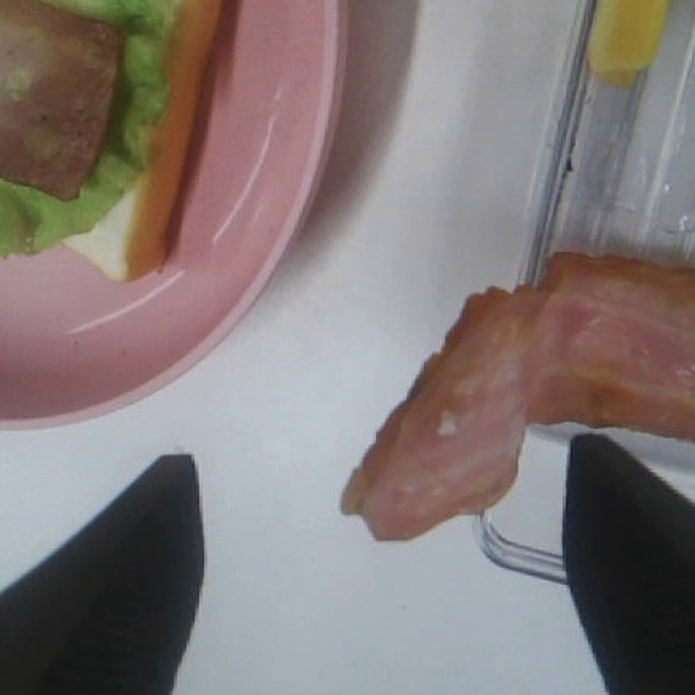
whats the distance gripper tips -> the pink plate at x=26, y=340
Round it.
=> Estimated at 15 cm.
